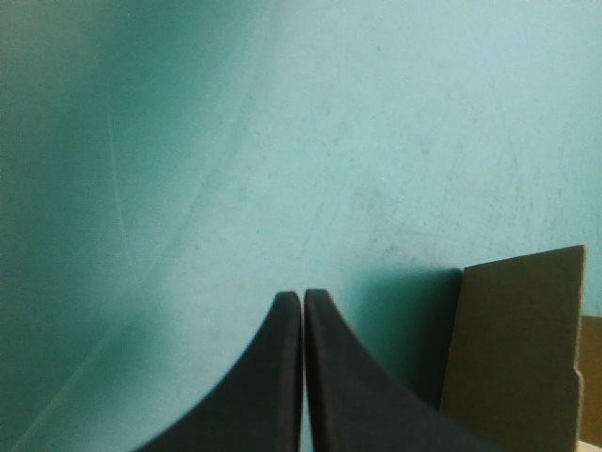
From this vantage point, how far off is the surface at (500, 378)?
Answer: Around 25.8 cm.
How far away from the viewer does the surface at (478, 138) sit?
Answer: Around 37.4 cm.
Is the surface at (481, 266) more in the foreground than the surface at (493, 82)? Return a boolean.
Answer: True
